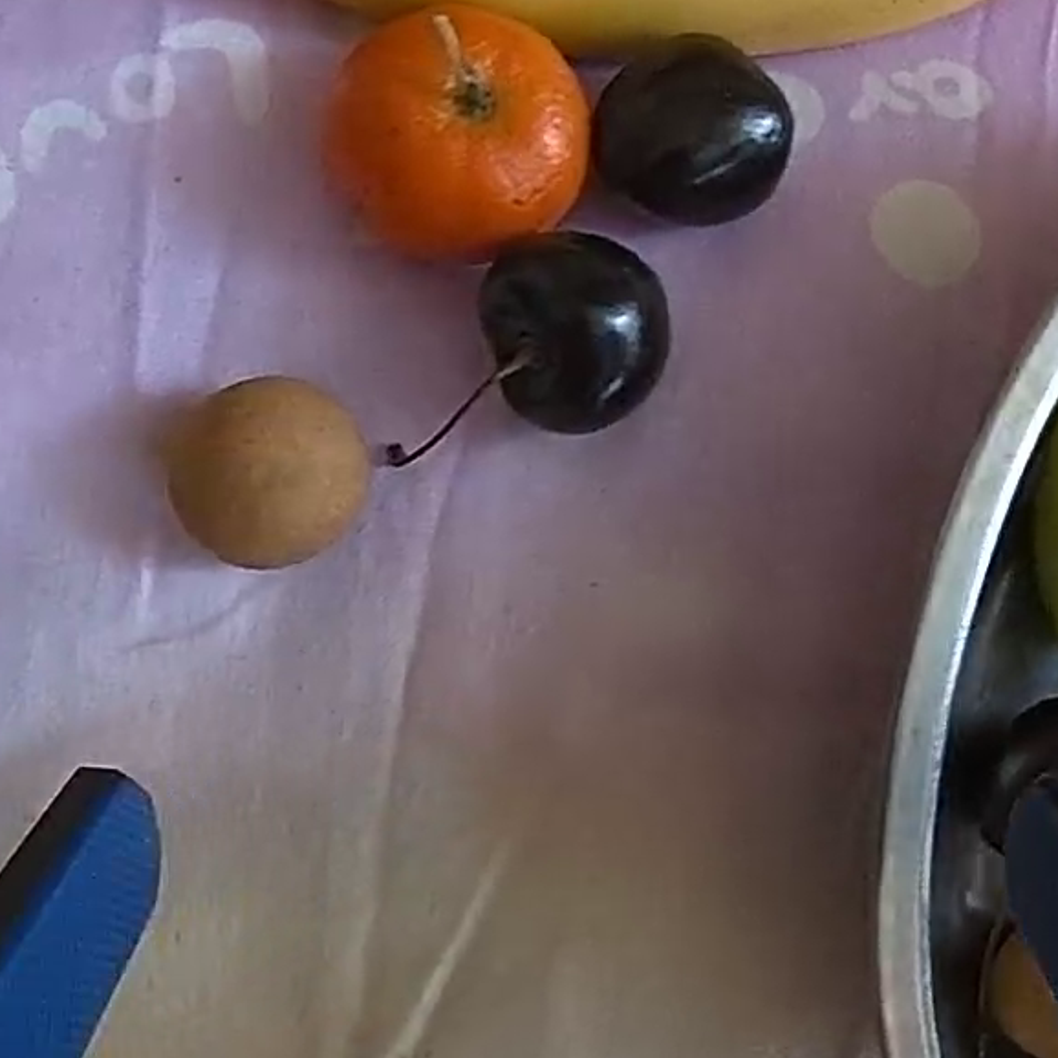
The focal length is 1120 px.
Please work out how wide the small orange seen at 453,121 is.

0.036 m

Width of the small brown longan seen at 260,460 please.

0.026 m

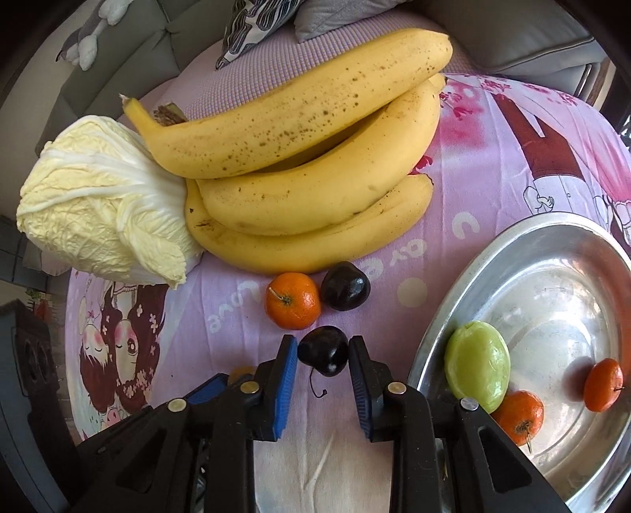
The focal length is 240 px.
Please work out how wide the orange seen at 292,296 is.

0.034 m

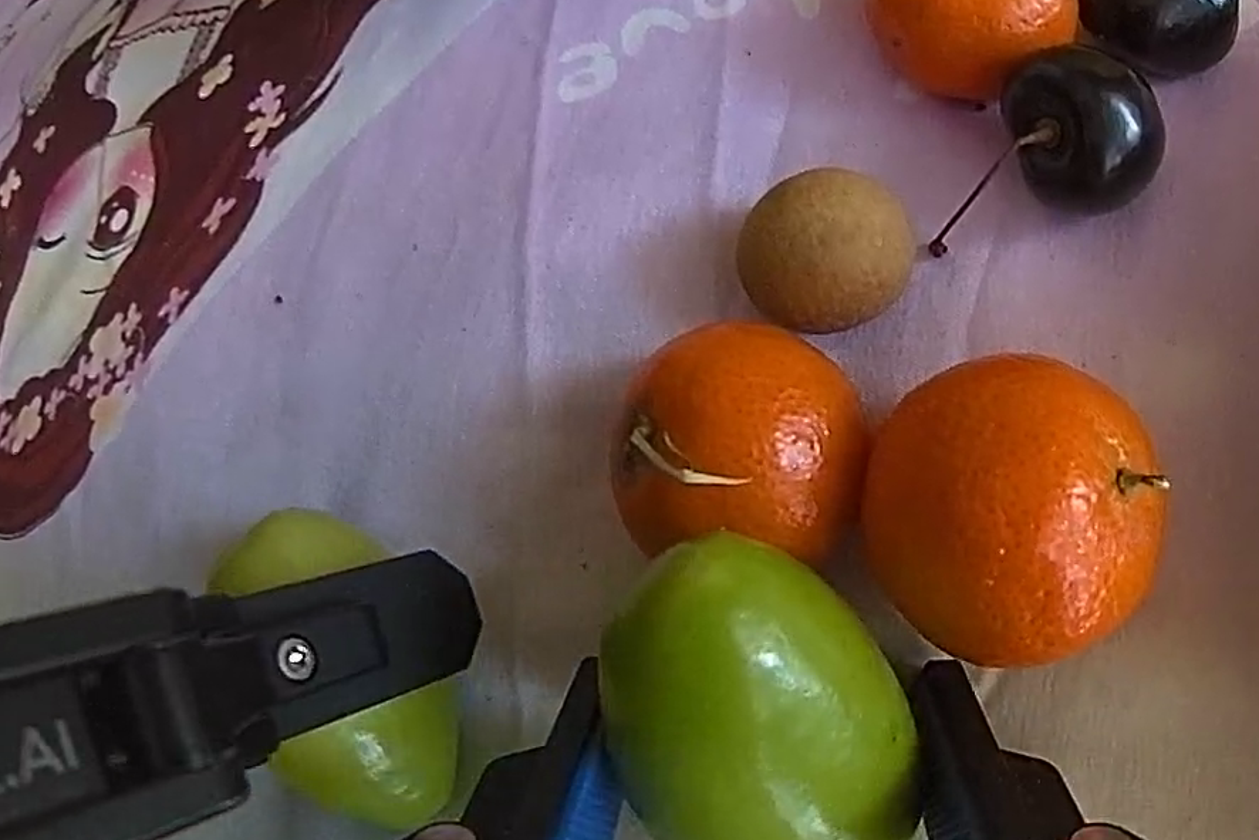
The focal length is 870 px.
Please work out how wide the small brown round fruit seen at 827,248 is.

0.027 m

